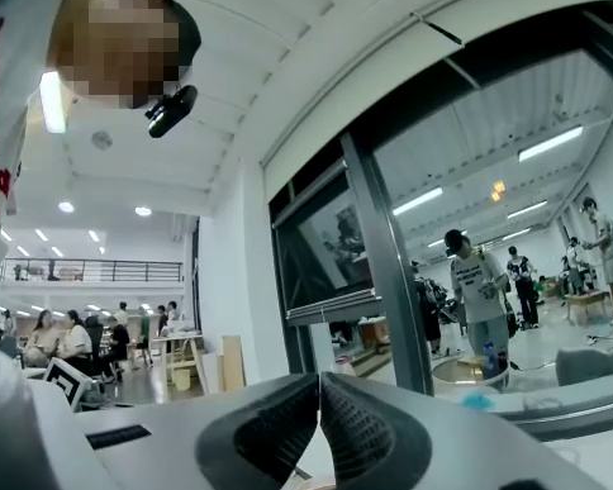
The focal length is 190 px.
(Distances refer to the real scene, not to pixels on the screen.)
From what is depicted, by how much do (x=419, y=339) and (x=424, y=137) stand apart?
2.488 meters

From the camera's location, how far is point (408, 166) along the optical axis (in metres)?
2.631

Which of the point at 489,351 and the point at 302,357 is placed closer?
the point at 489,351

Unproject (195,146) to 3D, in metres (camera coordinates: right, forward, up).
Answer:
(-1.211, 1.917, 1.118)

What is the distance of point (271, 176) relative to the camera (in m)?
1.760

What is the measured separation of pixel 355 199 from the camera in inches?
40.26

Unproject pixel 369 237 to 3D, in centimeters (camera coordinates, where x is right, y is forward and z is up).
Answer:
(30.3, 90.6, 4.2)

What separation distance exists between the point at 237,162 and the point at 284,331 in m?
1.761

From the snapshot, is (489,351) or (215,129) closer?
(489,351)

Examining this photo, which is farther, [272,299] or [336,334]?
[336,334]

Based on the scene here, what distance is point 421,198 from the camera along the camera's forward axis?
2.840m

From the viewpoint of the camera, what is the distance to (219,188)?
7.845 feet

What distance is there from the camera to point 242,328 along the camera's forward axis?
1419 millimetres

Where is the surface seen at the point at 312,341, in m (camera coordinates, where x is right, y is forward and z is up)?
(0.041, 1.475, -0.807)

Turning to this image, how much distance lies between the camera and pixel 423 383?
64.5 cm

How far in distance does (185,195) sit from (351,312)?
2.667 meters

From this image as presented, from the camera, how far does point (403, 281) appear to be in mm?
822

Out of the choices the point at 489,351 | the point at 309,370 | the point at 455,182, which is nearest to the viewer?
the point at 489,351

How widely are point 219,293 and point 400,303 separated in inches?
75.41

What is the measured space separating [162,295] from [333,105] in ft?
25.165

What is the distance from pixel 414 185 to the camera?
307.4 cm

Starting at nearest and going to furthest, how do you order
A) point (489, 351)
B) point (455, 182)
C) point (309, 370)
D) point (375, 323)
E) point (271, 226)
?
point (489, 351) < point (309, 370) < point (271, 226) < point (455, 182) < point (375, 323)

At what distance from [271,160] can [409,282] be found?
5.345ft
